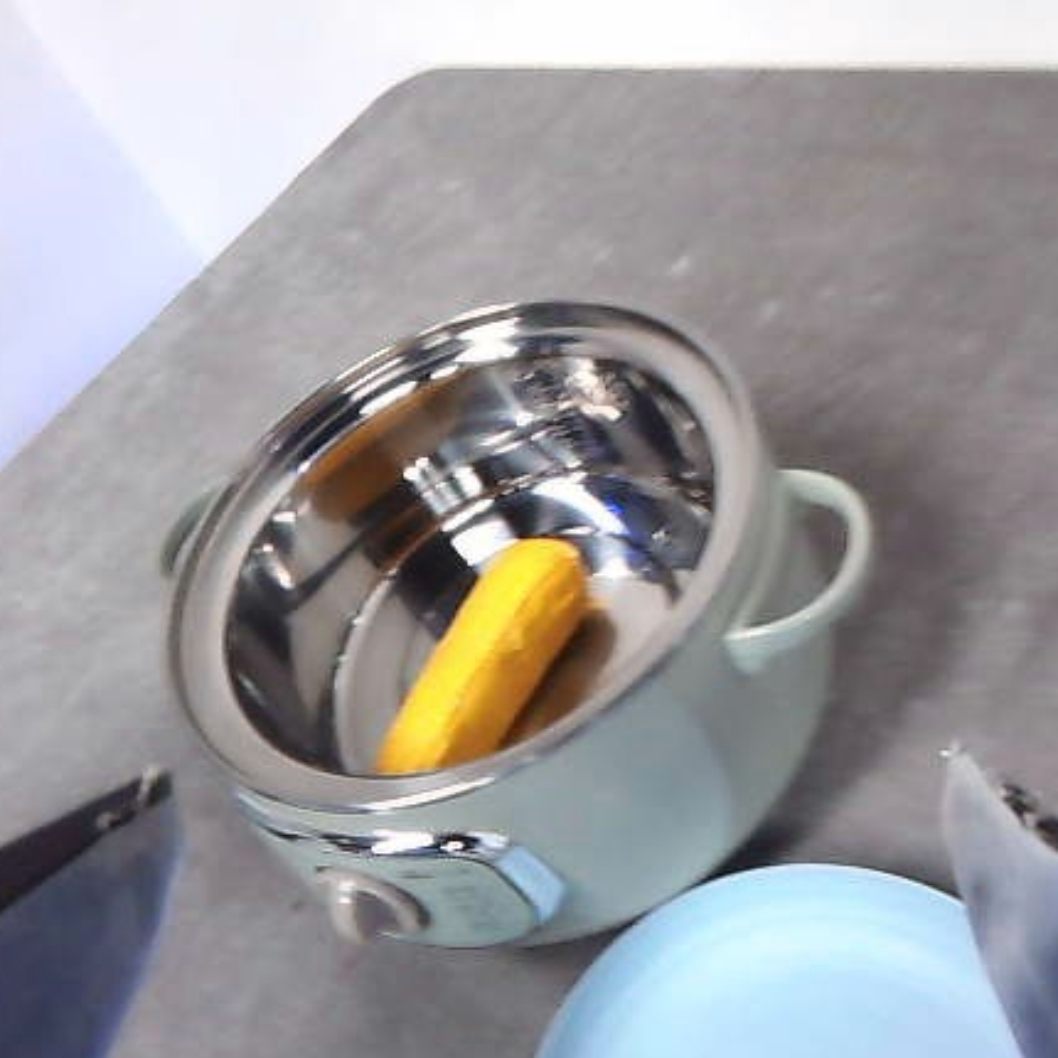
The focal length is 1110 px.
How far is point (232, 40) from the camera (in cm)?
112.3
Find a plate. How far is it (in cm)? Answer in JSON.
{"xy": [798, 1034], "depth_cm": 38.3}
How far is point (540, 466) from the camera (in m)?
0.502
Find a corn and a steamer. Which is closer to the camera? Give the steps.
Corn: at (483, 653), depth ≈ 43.1 cm
Steamer: at (579, 813), depth ≈ 35.7 cm
Comparison: 35.7 < 43.1
Closer to the camera: steamer
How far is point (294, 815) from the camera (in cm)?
36.9
